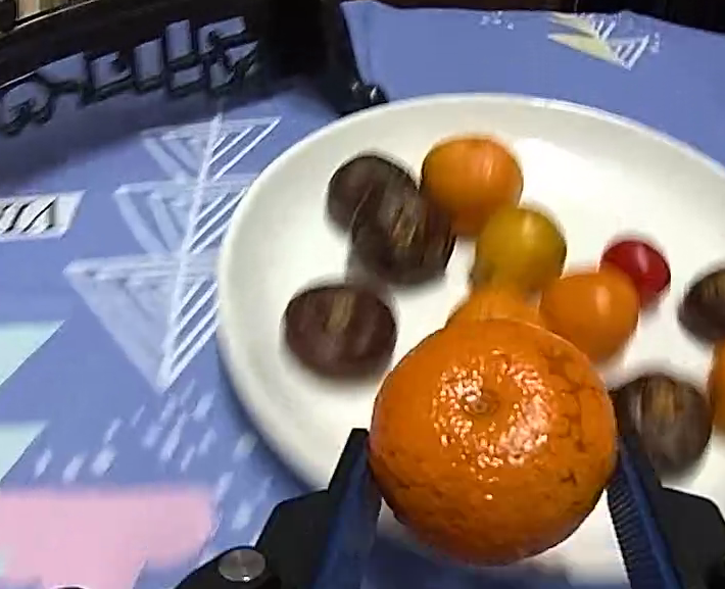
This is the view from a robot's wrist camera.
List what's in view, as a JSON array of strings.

["mandarin", "gripper jaws", "white plate", "small orange tomatoes or fruits", "small red tomato or fruit", "yellowish-green round fruit", "dark brown chestnut-like items", "blue patterned tablecloth", "black object with raised shapes"]

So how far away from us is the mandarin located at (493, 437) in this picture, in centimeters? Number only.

9.9

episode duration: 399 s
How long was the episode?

399 seconds

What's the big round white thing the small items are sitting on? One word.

Plate

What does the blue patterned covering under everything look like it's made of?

It looks like printed fabric or a similar sheet material.

